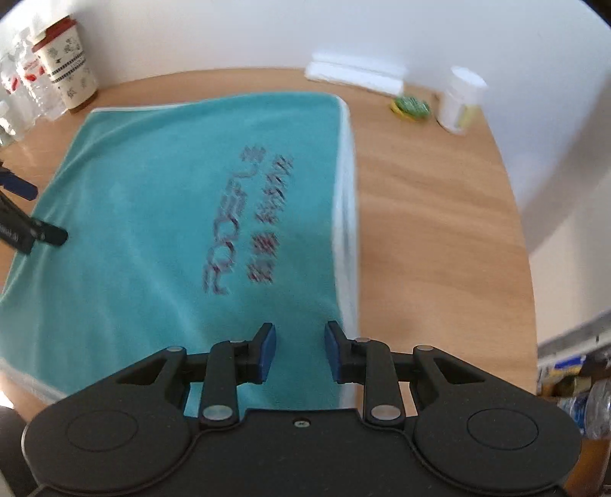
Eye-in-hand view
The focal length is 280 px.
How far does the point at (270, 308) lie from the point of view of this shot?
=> About 15.6 centimetres
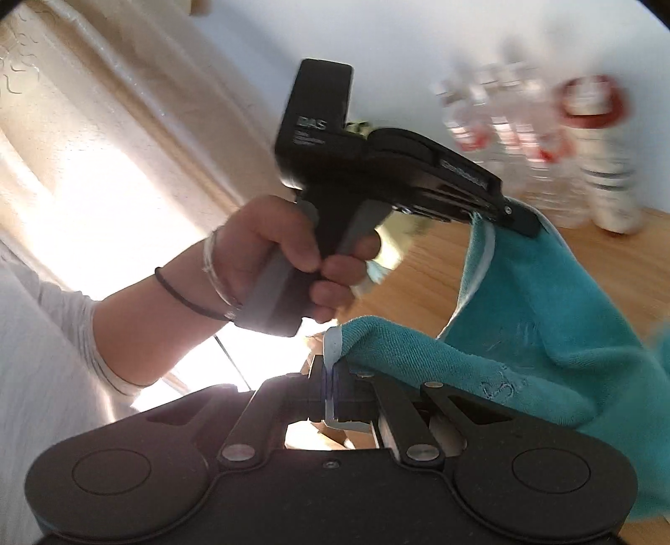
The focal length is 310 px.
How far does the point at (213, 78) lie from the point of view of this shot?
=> About 69.9 centimetres
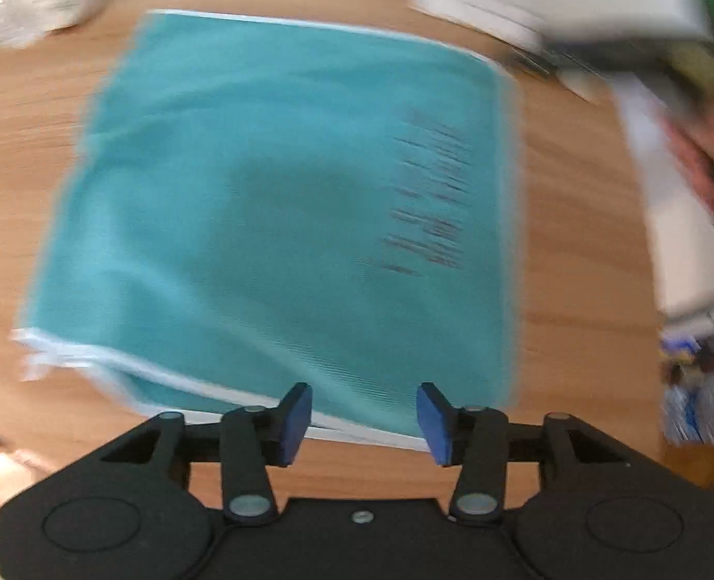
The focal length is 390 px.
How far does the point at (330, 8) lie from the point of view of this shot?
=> About 31.0 centimetres
